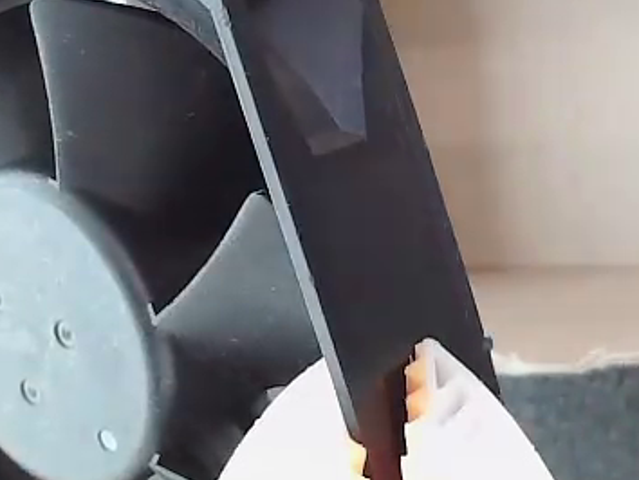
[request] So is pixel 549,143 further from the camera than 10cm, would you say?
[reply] yes
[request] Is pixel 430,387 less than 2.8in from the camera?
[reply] no
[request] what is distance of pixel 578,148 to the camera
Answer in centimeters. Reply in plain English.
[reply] In this image, the depth of pixel 578,148 is roughly 28cm.
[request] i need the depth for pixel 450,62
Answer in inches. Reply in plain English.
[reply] The depth of pixel 450,62 is 12in.
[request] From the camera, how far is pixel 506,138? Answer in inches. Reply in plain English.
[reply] Pixel 506,138 has a depth from the camera of 12in.
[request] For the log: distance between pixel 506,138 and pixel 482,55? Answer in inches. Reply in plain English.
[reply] The segment joining pixel 506,138 and pixel 482,55 has a length of 1in.
